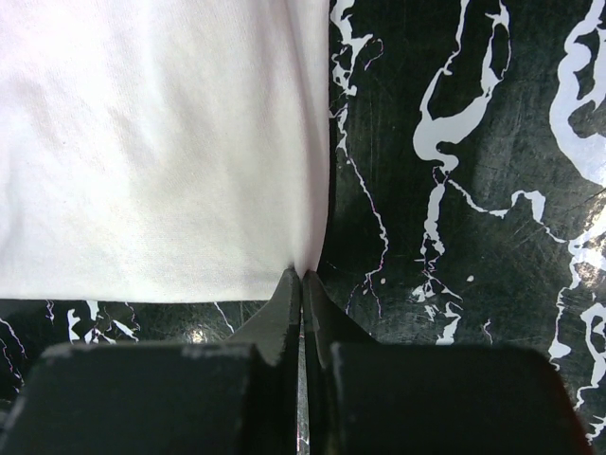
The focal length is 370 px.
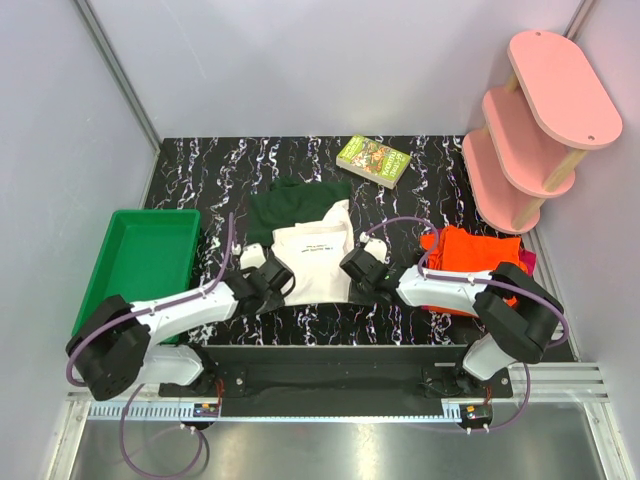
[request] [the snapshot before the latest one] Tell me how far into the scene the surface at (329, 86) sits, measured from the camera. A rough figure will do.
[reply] 5 in.
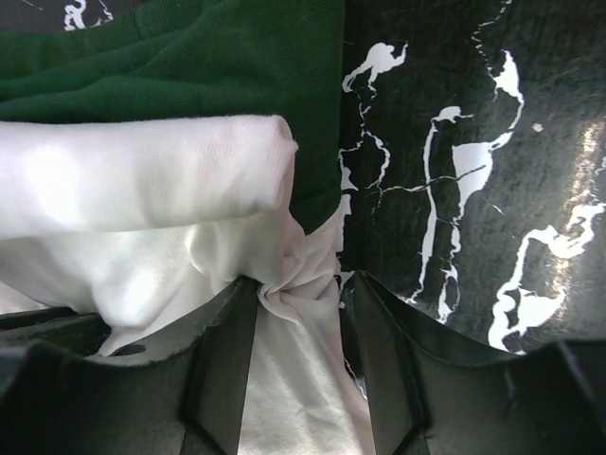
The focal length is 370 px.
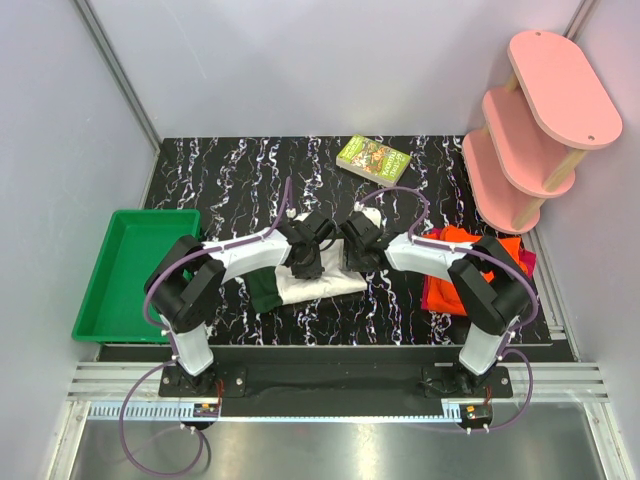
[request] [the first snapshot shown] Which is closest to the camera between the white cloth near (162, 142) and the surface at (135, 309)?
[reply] The white cloth near (162, 142).
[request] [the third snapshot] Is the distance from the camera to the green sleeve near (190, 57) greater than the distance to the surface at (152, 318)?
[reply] No.
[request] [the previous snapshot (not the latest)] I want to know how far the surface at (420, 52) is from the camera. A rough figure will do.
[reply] 5 in.
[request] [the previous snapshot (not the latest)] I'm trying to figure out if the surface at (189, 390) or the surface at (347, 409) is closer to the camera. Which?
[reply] The surface at (189, 390).
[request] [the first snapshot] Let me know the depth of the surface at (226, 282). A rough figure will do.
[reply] 6 in.
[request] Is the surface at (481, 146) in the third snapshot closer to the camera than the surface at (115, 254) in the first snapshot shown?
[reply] Yes.
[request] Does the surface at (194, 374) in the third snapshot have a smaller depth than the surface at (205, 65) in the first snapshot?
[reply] Yes.
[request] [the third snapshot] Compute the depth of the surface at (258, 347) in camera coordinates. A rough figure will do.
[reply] 6 in.
